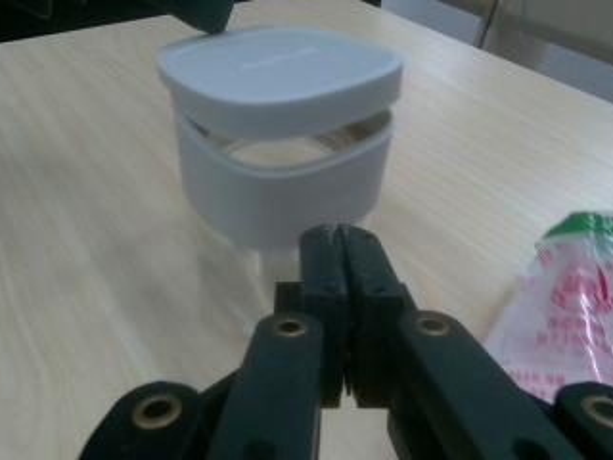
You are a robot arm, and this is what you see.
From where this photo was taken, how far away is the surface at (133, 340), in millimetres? Approx. 194 mm.
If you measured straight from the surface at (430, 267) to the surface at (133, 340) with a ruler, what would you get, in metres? Approx. 0.163 m.
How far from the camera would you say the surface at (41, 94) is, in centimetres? Approx. 34.6 cm.
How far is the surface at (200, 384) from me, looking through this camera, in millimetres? Approx. 182 mm.
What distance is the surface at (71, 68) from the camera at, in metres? Approx. 0.383 m.
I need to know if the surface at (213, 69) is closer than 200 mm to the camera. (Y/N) Y.
